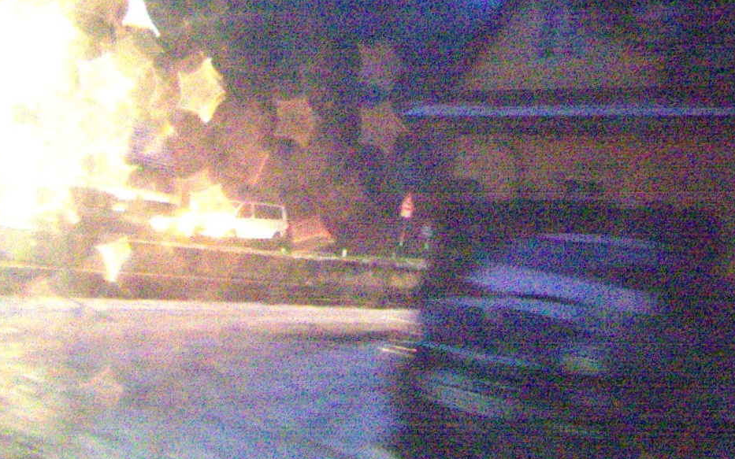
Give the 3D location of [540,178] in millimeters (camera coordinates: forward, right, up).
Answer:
(13166, 2883, 824)

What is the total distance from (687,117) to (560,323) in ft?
24.5

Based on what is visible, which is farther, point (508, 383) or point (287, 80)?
point (287, 80)

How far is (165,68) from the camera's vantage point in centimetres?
6459

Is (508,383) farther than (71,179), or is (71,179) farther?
(71,179)

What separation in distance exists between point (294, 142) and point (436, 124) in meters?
39.6

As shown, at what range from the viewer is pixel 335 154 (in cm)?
5639

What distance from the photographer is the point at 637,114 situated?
1181 cm

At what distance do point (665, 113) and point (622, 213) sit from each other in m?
2.36

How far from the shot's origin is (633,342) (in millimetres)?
4862

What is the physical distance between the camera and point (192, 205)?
4607 centimetres

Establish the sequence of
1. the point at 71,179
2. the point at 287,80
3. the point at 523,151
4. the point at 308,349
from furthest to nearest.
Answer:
the point at 287,80, the point at 71,179, the point at 523,151, the point at 308,349

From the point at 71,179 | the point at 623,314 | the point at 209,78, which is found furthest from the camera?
the point at 209,78

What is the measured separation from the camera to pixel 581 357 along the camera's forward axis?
482 cm

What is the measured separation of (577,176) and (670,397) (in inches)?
317

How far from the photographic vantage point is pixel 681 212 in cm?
1186

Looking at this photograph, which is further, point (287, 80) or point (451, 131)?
point (287, 80)

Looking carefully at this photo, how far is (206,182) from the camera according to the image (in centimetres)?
5693

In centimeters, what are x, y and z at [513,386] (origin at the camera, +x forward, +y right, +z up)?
(474, 88, -92)

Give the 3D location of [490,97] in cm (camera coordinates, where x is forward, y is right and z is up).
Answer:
(1366, 213, 221)

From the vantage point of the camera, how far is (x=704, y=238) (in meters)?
9.42

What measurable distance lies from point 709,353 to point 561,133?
23.4 feet

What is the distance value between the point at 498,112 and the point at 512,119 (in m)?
0.49
